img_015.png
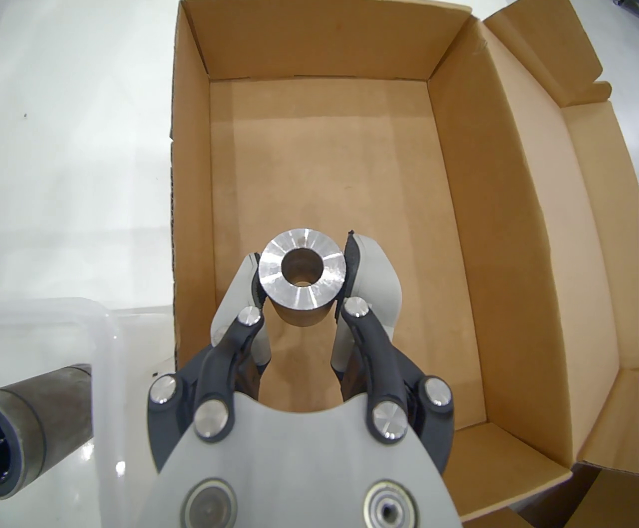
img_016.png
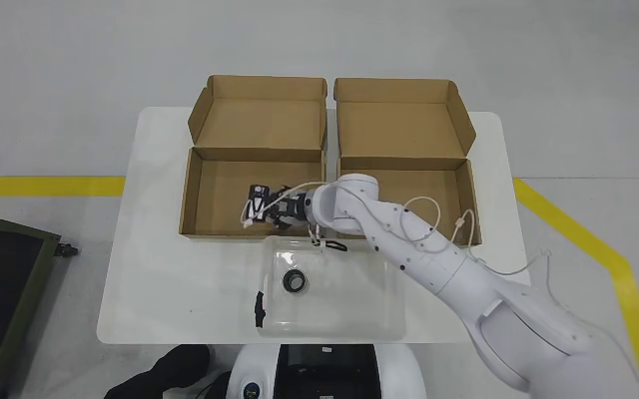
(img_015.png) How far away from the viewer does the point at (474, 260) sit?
Approximately 18.3 cm.
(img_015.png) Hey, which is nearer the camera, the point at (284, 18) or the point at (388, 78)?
I'd say the point at (284, 18).
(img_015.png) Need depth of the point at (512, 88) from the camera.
About 15.4 cm from the camera.
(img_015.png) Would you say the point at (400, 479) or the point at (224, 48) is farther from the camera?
The point at (224, 48).
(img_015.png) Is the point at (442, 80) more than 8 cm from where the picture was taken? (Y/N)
Y
